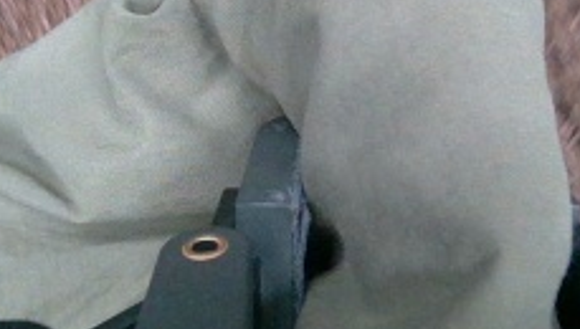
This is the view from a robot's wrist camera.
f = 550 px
Which is the more faraway one, the spot at pixel x=226, y=16 or the spot at pixel x=381, y=102? Reply in plain English.
Depth comparison of the spot at pixel x=226, y=16 and the spot at pixel x=381, y=102: the farther is the spot at pixel x=226, y=16.
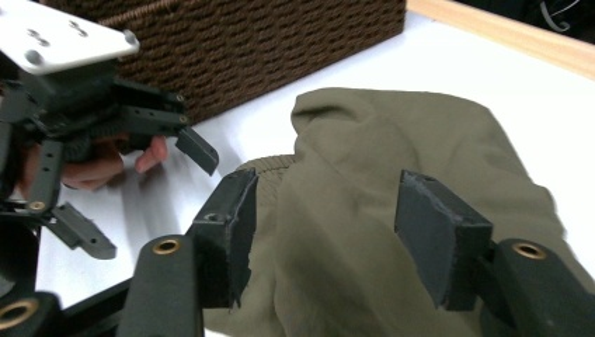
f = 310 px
Which is the more faraway one, the spot at pixel x=79, y=267 or the spot at pixel x=385, y=68? Reply in plain English.
Depth comparison of the spot at pixel x=79, y=267 and the spot at pixel x=385, y=68: the farther is the spot at pixel x=385, y=68.
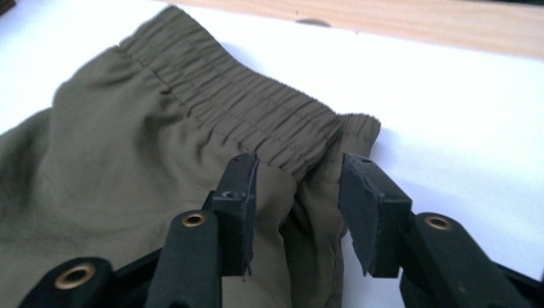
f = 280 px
Which is the more faraway one, the spot at pixel x=300, y=250 or the gathered elastic waistband near x=257, y=121? Reply in plain English.
Depth comparison of the spot at pixel x=300, y=250 and the gathered elastic waistband near x=257, y=121: the farther is the gathered elastic waistband near x=257, y=121.
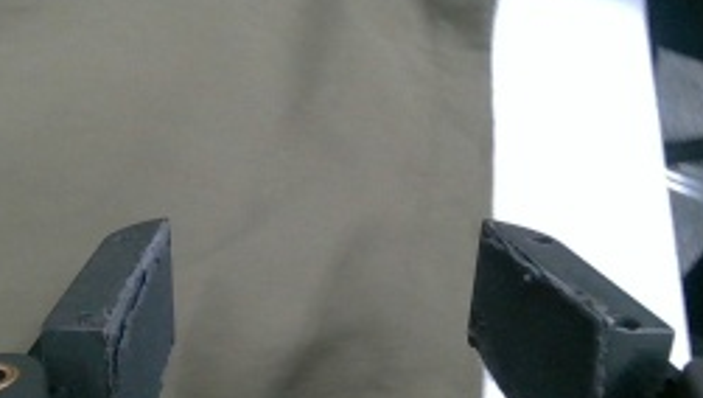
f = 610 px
Which is the more faraway one, the cloth near x=26, y=102 or the spot at pixel x=133, y=239? Reply in plain English.
Depth comparison of the cloth near x=26, y=102 and the spot at pixel x=133, y=239: the farther is the cloth near x=26, y=102.
